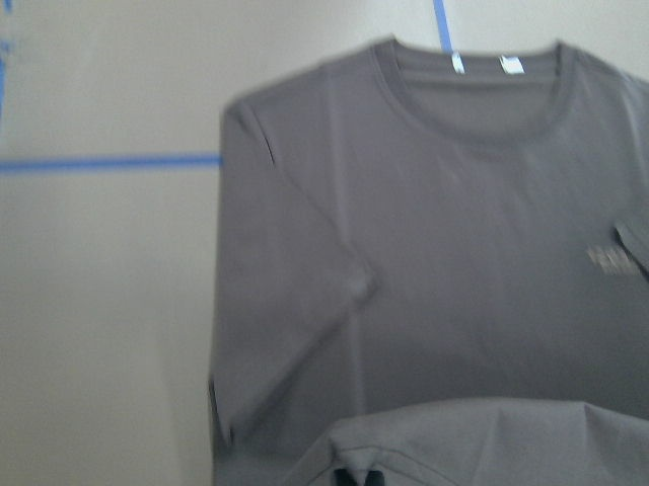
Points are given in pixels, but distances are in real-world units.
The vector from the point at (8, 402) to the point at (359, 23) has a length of 430 millimetres.
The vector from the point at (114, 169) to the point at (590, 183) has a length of 420 millimetres.
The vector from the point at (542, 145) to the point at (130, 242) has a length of 372 millimetres.
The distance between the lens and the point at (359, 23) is 447 millimetres.
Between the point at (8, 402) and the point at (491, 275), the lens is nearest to the point at (8, 402).
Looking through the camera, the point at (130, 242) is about 375 millimetres away.
